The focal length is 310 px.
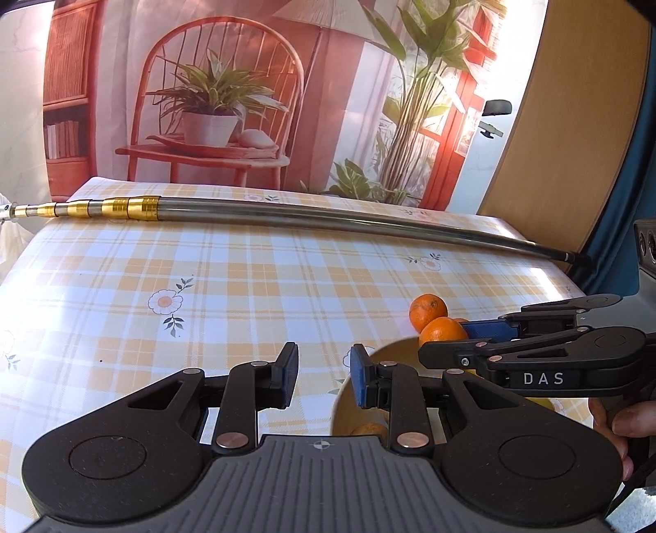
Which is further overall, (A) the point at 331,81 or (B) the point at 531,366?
(A) the point at 331,81

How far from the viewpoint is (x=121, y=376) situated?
17.5 cm

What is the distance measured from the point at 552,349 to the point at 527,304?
1.044ft

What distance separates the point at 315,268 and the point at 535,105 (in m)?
0.709

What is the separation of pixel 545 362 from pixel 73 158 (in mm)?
984

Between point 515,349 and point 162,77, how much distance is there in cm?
81.0

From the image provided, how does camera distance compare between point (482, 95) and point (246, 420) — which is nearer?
point (246, 420)

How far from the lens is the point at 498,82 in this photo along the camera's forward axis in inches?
25.21

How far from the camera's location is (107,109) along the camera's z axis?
1.783ft

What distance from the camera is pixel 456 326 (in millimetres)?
203

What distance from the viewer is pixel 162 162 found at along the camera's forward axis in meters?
0.680

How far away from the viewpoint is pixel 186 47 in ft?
1.662

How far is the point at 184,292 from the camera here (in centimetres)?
25.5

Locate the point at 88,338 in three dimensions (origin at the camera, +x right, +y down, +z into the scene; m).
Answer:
(-0.184, 0.048, 0.188)

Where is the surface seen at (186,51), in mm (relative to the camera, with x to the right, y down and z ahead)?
(-311, -519, 514)

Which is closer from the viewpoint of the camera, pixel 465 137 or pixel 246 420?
pixel 246 420

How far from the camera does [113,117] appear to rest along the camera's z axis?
56.3 centimetres

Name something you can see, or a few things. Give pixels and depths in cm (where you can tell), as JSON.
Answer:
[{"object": "wooden panel", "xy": [565, 122]}, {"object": "long metal telescopic pole", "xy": [328, 219], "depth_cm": 38.7}, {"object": "checked tablecloth", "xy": [204, 287], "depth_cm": 26.8}, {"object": "loose orange", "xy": [427, 309], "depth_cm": 27.0}]
